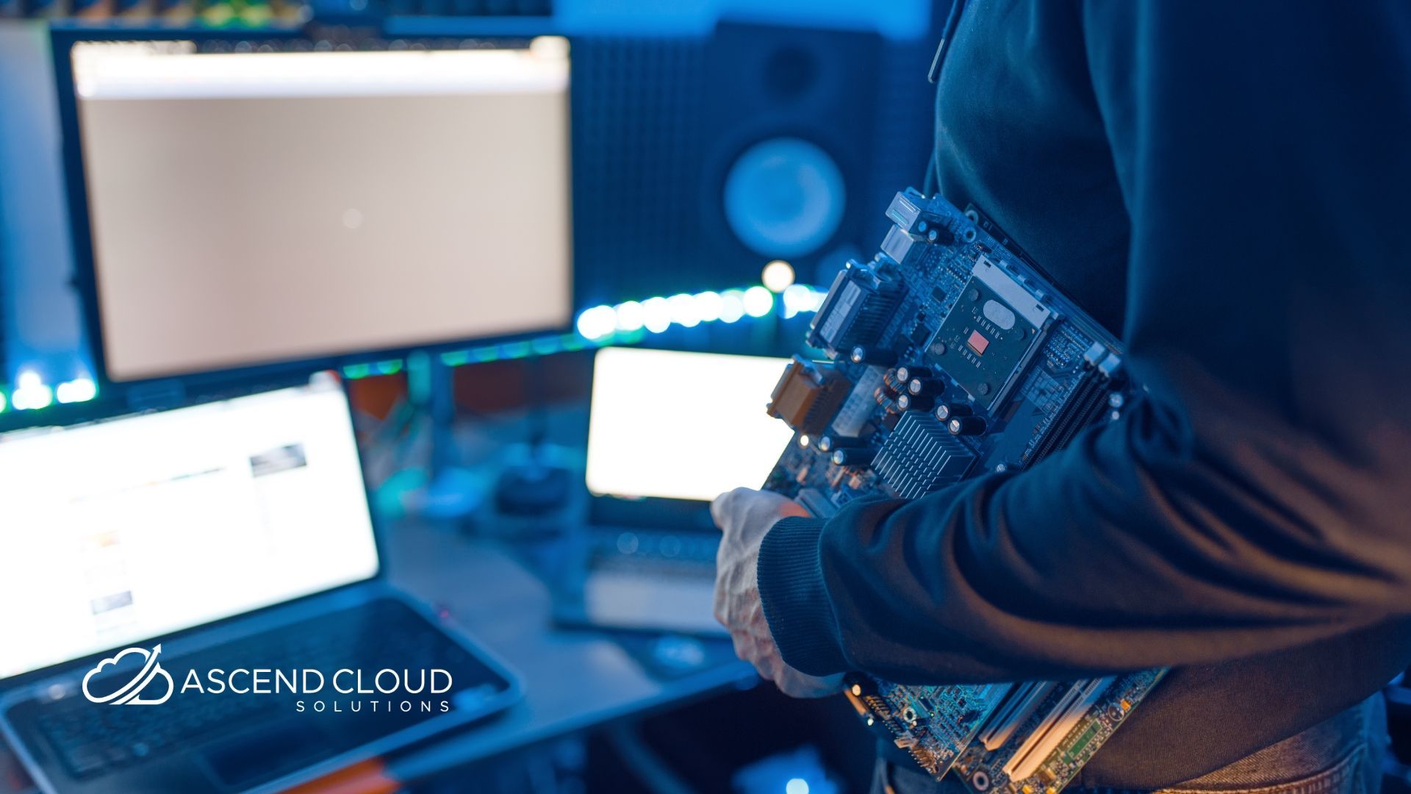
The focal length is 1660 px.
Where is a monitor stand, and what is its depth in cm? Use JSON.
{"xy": [444, 447], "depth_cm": 161.6}
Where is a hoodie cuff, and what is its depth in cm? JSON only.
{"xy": [799, 598], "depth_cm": 96.8}
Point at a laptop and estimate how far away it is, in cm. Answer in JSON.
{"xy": [665, 484], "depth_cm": 152.6}
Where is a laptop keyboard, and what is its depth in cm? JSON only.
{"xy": [226, 709], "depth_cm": 120.1}
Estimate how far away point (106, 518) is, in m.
1.218
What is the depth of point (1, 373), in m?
1.322
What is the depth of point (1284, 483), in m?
0.805
